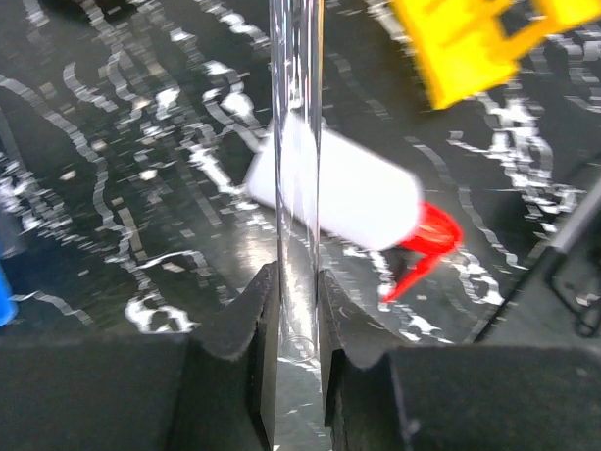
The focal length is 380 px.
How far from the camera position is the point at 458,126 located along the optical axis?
31.7cm

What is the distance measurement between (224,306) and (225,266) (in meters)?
0.027

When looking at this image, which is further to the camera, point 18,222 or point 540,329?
point 540,329

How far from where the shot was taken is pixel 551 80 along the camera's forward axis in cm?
34.4

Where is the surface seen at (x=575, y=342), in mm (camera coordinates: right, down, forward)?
(233, 99, 315)

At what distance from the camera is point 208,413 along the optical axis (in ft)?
0.163

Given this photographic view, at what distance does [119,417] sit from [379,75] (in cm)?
31.6

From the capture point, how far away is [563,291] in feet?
1.025

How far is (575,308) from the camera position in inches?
12.34

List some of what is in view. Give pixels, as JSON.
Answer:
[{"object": "thin clear tube", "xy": [296, 137]}]

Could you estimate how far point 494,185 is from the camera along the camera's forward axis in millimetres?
319

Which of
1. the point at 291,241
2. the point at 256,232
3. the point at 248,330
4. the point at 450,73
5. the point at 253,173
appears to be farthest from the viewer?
the point at 450,73

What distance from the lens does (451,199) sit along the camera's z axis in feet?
1.010

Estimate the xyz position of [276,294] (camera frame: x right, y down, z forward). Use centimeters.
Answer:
(-0.7, 2.2, 12.2)

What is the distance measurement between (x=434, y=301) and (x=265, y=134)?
0.181 metres

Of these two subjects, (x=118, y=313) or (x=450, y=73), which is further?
(x=450, y=73)

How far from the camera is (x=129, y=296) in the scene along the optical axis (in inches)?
9.76

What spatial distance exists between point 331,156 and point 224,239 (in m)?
0.094
